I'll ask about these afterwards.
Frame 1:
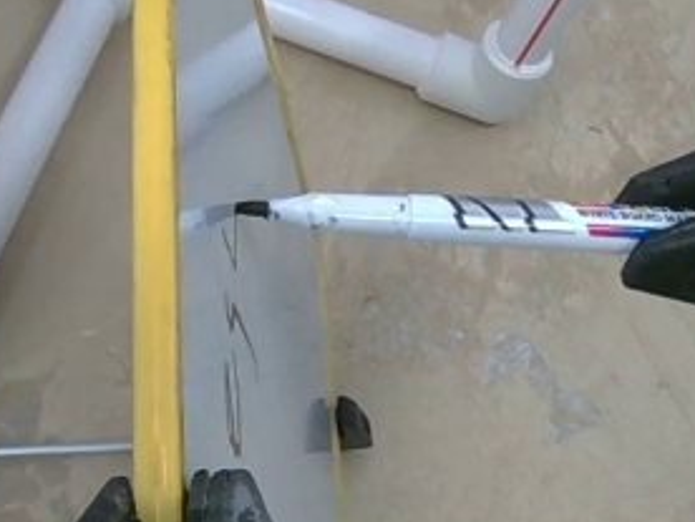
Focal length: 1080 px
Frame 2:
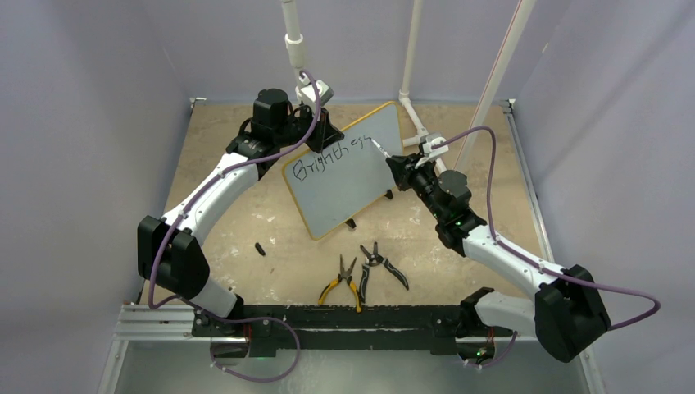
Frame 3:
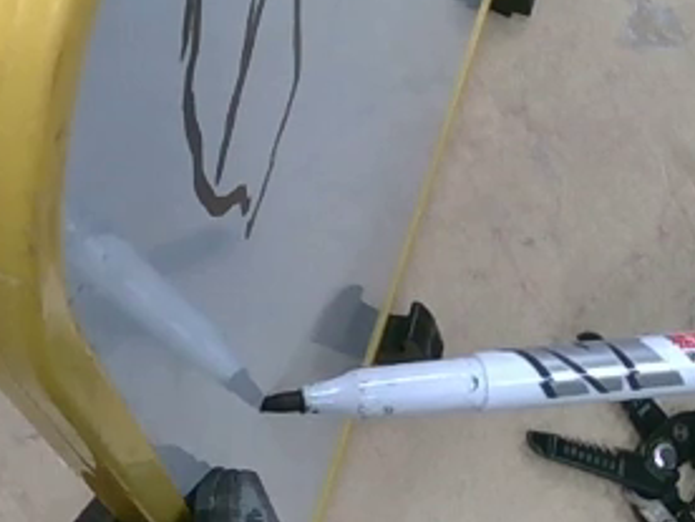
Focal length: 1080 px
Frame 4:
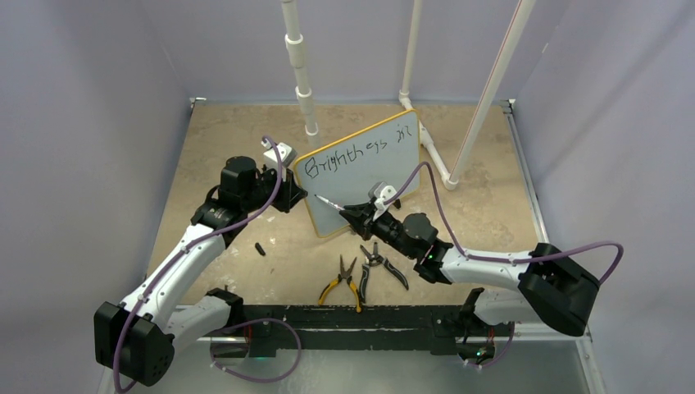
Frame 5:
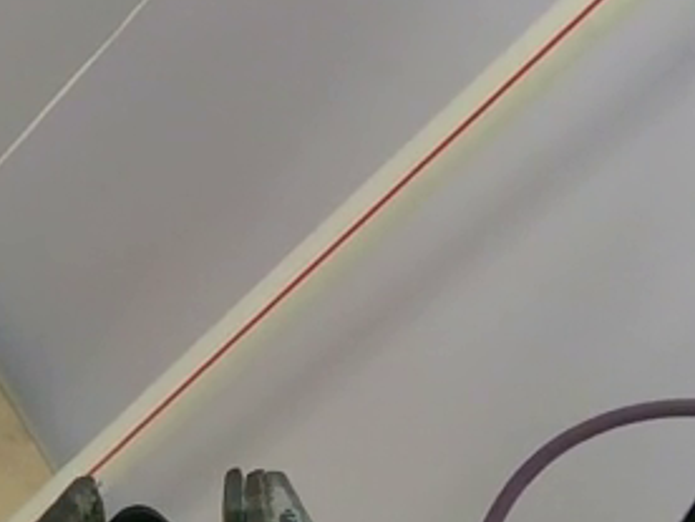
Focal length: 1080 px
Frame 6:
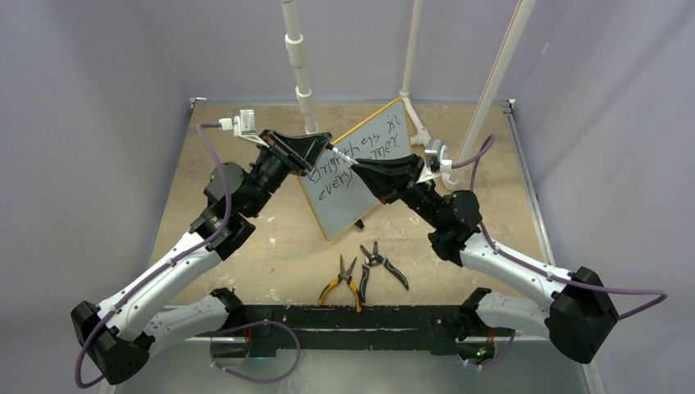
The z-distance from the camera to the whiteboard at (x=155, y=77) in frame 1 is 6.2 inches.
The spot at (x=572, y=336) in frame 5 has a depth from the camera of 30.0 inches.
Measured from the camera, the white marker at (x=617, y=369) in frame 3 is 7.0 inches away.
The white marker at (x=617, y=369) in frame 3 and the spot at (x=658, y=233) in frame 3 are 9.8 inches apart.
